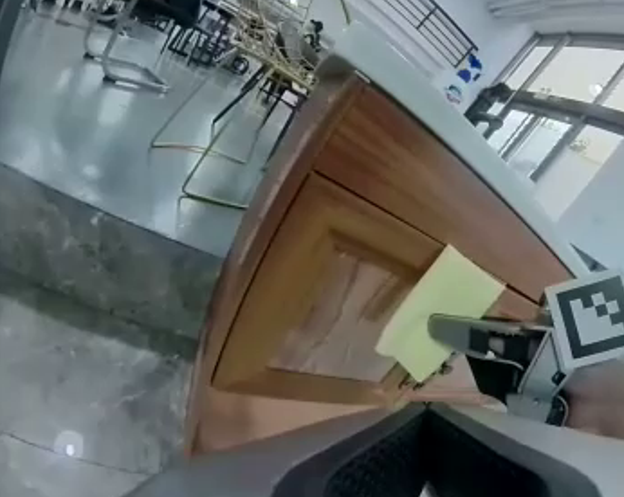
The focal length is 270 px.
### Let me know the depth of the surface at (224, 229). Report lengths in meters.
About 0.783 m.

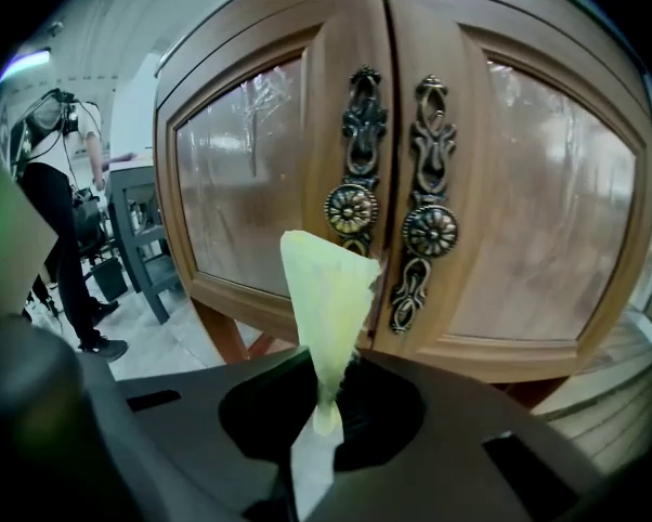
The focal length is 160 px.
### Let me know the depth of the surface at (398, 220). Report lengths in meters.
About 0.074 m.

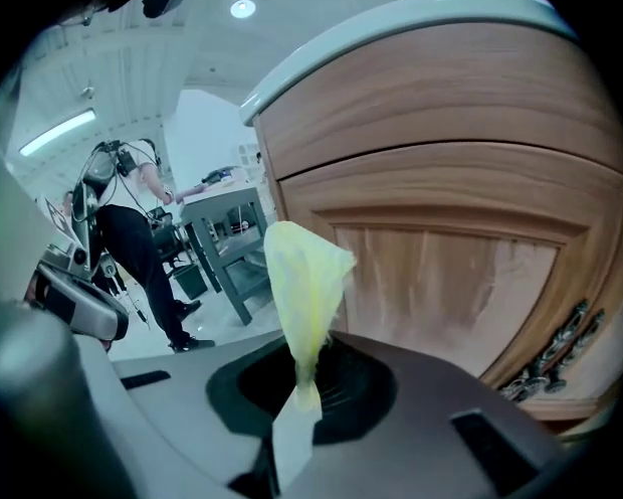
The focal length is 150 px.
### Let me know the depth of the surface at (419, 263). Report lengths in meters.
About 0.096 m.

